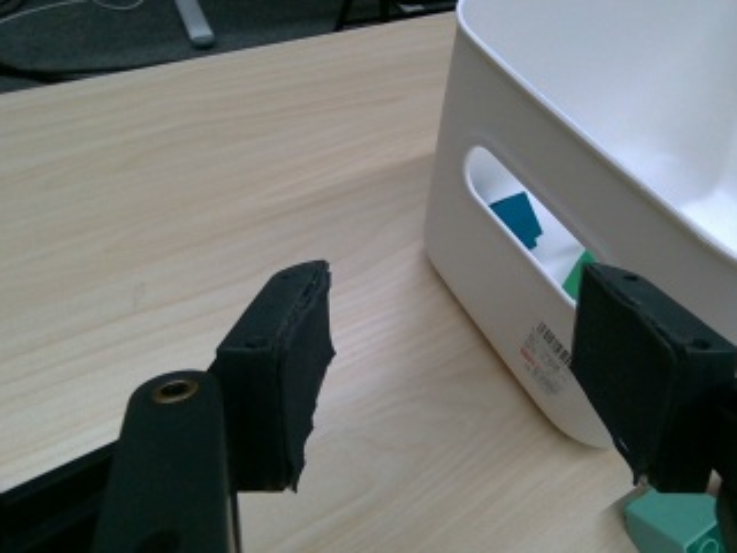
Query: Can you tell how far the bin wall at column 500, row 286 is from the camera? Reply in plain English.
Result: The camera sees the bin wall at column 500, row 286 at a depth of 23 cm.
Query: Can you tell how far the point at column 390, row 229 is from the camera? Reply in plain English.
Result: The camera sees the point at column 390, row 229 at a depth of 32 cm.
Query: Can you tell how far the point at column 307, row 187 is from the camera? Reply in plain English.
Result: The camera sees the point at column 307, row 187 at a depth of 34 cm.
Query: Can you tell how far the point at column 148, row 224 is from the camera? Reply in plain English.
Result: The camera sees the point at column 148, row 224 at a depth of 31 cm.
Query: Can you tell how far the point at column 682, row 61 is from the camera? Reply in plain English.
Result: The camera sees the point at column 682, row 61 at a depth of 31 cm.
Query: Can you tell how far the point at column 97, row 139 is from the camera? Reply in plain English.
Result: The camera sees the point at column 97, row 139 at a depth of 36 cm.
